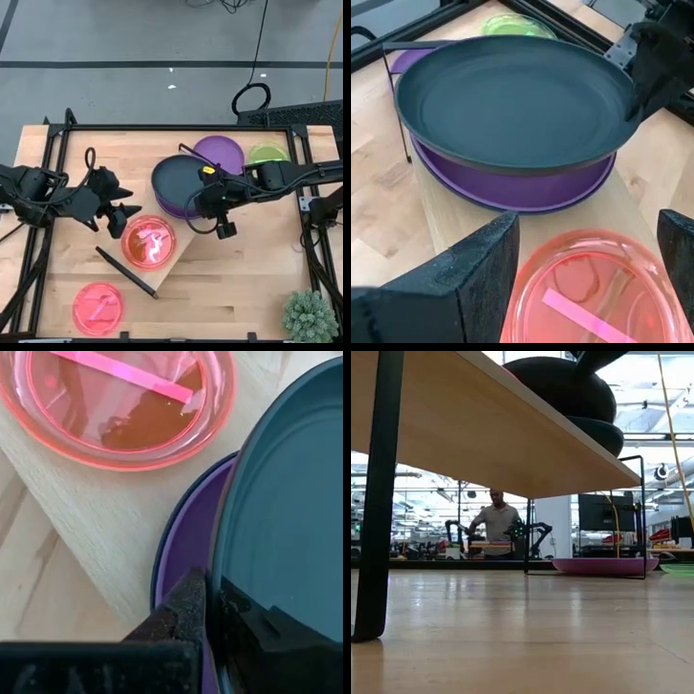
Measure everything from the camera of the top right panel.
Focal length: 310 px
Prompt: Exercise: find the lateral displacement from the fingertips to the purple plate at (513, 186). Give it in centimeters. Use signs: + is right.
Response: -5.3

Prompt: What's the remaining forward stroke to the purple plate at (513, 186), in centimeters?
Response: 14.8

